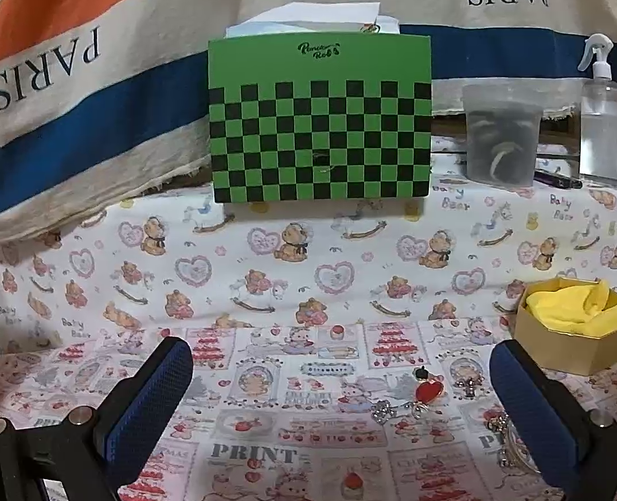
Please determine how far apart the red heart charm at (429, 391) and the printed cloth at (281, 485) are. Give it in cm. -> 13.7 centimeters
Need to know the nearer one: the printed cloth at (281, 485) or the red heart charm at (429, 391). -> the printed cloth
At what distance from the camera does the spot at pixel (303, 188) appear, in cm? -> 27.0 centimeters
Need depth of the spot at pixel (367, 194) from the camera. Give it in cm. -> 27.1 centimeters
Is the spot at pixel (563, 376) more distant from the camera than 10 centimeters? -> yes
